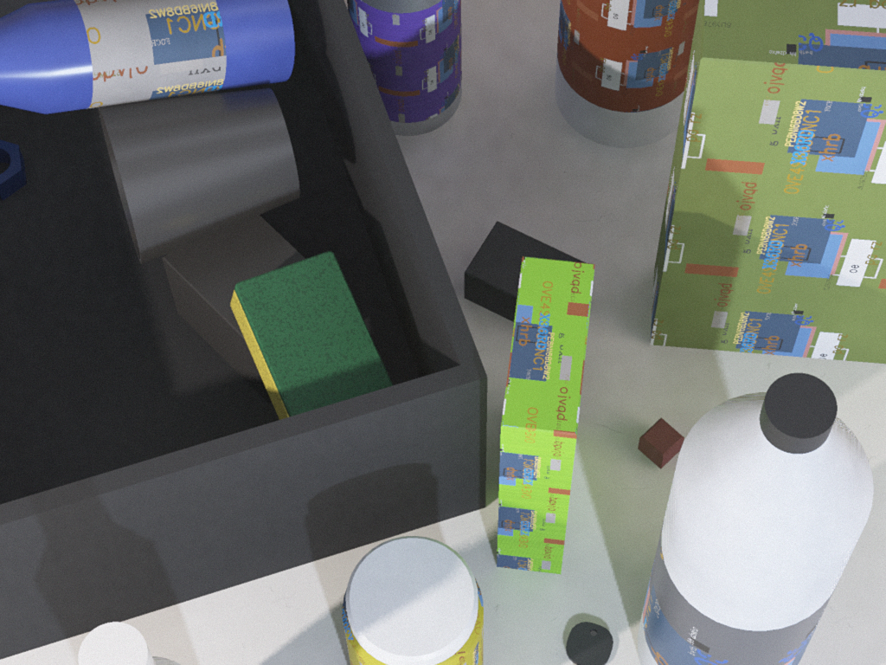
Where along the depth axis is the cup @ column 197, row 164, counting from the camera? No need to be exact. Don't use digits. Forty-two inches.
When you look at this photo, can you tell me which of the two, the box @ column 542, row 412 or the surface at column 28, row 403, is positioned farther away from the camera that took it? The surface at column 28, row 403.
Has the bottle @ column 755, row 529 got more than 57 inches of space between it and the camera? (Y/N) N.
